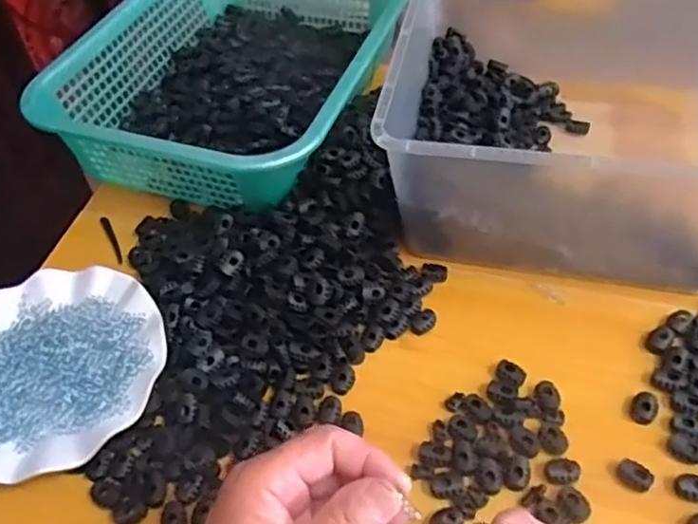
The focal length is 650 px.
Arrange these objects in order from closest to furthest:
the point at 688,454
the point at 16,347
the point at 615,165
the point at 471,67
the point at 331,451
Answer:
the point at 331,451 < the point at 688,454 < the point at 16,347 < the point at 615,165 < the point at 471,67

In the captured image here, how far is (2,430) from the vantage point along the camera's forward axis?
0.460 metres

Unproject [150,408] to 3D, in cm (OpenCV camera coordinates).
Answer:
(-14.6, 10.8, 46.8)

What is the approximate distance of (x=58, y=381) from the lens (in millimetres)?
485

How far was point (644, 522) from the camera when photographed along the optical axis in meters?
0.421

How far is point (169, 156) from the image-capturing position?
1.848 feet

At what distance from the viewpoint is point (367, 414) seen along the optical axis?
47.1 cm

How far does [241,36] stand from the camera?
77.6 cm

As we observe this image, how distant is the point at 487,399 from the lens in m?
0.470

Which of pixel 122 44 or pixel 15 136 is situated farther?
pixel 15 136

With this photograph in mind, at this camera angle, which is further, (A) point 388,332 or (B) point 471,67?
(B) point 471,67

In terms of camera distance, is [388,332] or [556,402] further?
[388,332]

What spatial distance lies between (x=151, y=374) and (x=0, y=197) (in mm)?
576

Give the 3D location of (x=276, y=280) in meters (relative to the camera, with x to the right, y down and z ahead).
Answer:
(-0.058, 0.015, 0.509)

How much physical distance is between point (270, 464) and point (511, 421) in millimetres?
220

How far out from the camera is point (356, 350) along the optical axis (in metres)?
0.503

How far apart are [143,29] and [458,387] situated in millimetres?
527

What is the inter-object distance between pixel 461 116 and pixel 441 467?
34.2 centimetres

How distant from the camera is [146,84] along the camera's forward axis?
72.2 centimetres

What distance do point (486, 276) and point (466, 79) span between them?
0.216 m

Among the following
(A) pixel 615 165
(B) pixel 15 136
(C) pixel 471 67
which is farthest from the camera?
(B) pixel 15 136

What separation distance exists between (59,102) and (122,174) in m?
0.095

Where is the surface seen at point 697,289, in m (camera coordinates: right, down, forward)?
(0.274, 0.021, 0.529)
